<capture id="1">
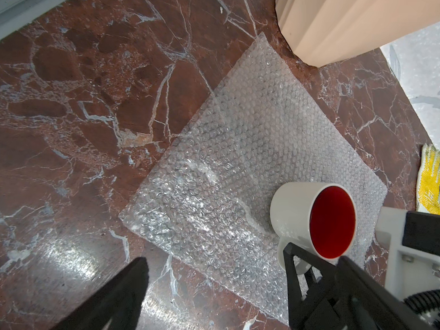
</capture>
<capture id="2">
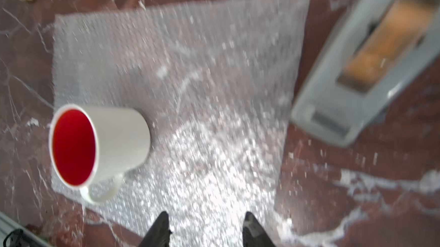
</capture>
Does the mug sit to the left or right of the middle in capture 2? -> Left.
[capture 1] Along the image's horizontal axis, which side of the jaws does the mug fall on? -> Right.
